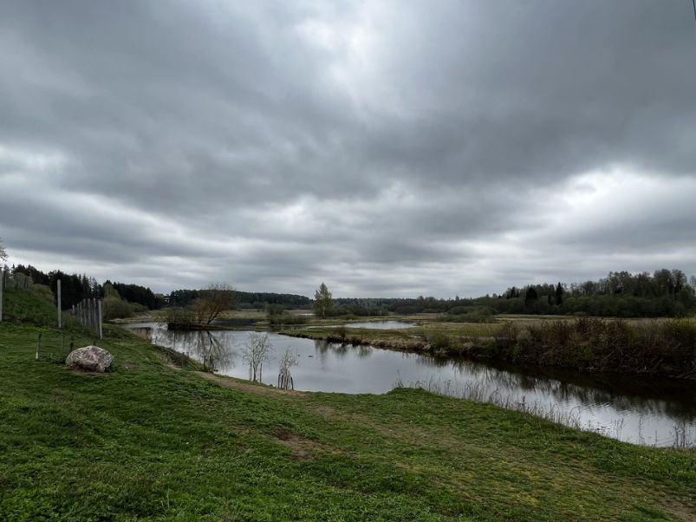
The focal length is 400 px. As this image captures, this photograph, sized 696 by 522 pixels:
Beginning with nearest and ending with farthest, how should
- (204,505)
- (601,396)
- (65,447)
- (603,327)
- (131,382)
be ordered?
(204,505), (65,447), (131,382), (601,396), (603,327)

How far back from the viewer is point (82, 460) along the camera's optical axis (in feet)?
18.6

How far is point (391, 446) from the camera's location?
9.77m

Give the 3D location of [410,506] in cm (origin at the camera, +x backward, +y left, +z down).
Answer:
(-587, -99, 391)

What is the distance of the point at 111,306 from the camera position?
217ft

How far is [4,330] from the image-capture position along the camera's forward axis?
18.7m

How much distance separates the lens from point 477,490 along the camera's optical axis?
7.18 metres

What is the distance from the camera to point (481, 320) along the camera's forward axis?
64.6 metres

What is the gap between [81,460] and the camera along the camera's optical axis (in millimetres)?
5633

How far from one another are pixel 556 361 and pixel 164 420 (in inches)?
1189

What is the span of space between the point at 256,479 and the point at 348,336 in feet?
151

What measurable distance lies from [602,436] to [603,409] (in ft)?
25.3

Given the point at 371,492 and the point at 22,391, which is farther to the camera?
the point at 22,391

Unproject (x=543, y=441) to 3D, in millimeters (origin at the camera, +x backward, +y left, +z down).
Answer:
(-11512, -5963, 5626)

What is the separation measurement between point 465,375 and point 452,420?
48.5 ft

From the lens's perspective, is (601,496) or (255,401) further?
(255,401)

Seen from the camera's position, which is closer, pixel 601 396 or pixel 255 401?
pixel 255 401

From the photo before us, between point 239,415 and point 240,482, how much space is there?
4267 millimetres

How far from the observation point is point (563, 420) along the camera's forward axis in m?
15.1

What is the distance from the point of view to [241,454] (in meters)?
7.50

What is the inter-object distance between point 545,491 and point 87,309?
3371cm

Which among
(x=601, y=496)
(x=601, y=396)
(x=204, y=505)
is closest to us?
(x=204, y=505)

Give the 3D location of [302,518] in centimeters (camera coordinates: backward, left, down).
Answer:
(-476, 56, 331)
